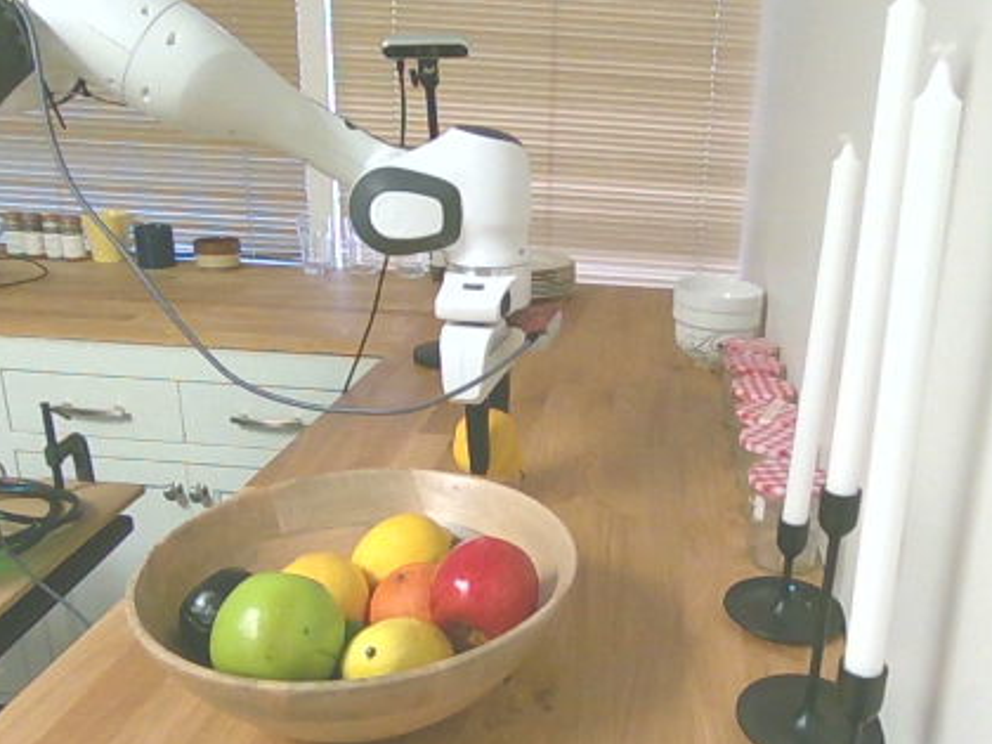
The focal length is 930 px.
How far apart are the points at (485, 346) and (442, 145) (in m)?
0.196
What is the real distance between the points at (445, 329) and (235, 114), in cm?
28.5
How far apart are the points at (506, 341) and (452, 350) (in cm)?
10.5
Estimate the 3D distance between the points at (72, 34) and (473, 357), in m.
0.446
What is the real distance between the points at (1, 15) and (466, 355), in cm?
48.1
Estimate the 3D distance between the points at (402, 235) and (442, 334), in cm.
10.1
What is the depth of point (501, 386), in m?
1.021
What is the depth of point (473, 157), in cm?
87.6
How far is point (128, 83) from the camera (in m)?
0.831
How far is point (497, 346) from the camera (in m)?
0.941
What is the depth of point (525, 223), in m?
0.916
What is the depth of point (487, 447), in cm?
96.9
